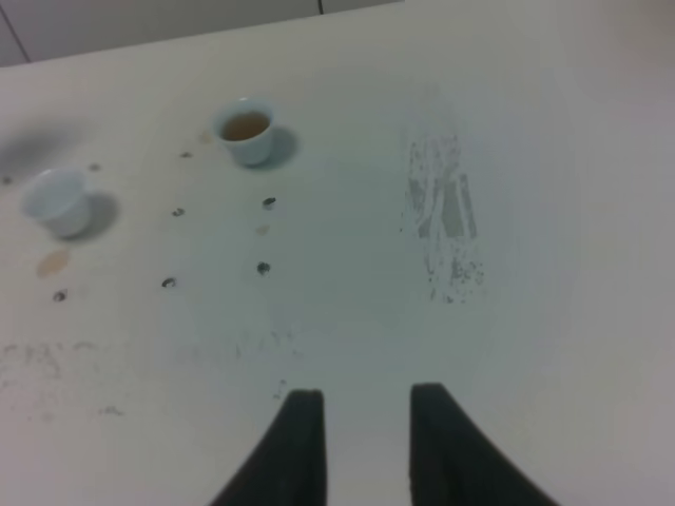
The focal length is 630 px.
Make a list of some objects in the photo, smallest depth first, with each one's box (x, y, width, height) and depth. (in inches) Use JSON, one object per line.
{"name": "small white cup", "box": [22, 170, 70, 68], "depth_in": 20.4}
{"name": "small white cup", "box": [213, 98, 61, 69], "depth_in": 20.9}

